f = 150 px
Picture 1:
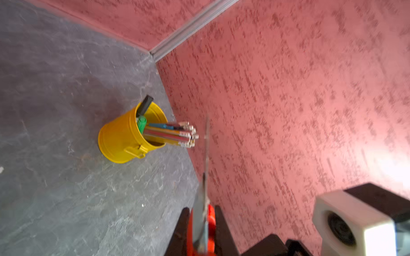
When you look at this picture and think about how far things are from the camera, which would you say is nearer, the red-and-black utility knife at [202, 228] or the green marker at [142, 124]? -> red-and-black utility knife
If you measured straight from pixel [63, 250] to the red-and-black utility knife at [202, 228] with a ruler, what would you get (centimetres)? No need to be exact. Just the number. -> 28
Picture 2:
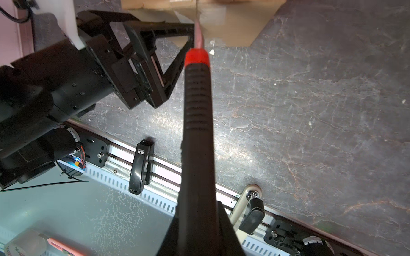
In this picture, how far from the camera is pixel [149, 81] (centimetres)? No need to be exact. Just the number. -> 13
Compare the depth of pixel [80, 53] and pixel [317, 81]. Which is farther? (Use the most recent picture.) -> pixel [317, 81]
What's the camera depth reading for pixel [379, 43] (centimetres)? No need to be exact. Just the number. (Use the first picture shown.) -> 42
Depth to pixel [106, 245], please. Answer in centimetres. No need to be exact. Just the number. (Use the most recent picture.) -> 45
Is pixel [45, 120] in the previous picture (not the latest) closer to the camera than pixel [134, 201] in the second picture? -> Yes
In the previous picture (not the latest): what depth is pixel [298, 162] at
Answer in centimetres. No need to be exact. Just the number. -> 53
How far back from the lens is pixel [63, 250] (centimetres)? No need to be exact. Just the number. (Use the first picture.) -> 21
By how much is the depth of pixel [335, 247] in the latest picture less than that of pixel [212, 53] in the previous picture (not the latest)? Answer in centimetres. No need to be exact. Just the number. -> 23
